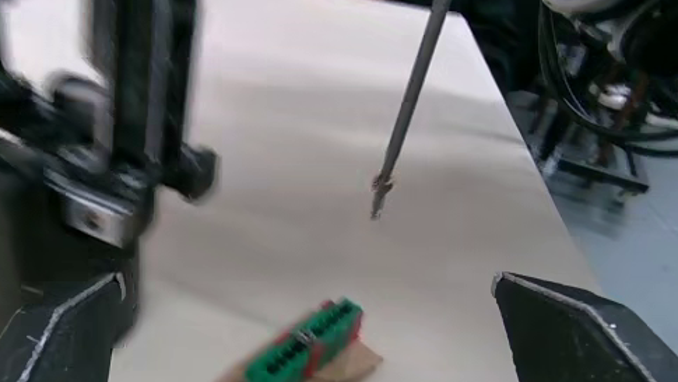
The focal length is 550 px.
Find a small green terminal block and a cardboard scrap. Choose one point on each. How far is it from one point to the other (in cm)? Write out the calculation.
Small green terminal block: at (315, 342), depth: about 15.9 cm
Cardboard scrap: at (355, 364), depth: about 17.4 cm
Difference in the image plane: about 1.7 cm
Depth difference = 17.4 - 15.9 = 1.5 cm
Total distance = sqrt(difference in the image plane^2 + depth difference^2) = sqrt(1.7^2 + 1.5^2) = 2.3 cm
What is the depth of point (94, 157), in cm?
13.0
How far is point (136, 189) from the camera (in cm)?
12.5
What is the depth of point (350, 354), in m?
0.176
